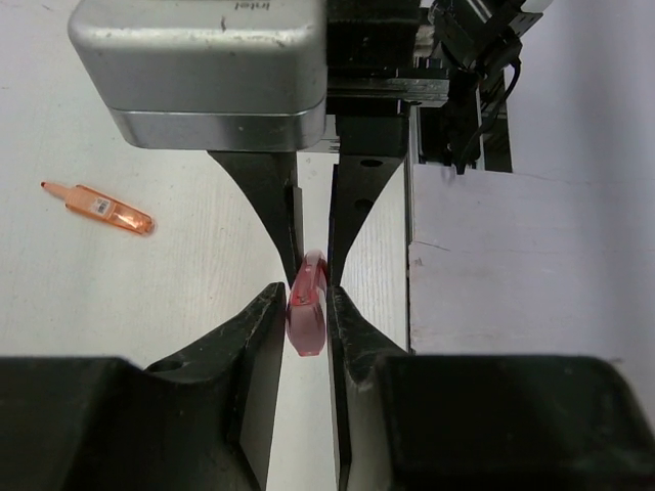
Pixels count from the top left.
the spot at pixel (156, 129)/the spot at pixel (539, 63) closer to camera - The spot at pixel (156, 129).
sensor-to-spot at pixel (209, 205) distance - 416 millimeters.
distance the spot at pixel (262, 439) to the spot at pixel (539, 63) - 565 millimeters.
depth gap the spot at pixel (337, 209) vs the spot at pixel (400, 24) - 97 millimeters.
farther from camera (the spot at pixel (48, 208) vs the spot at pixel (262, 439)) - The spot at pixel (48, 208).
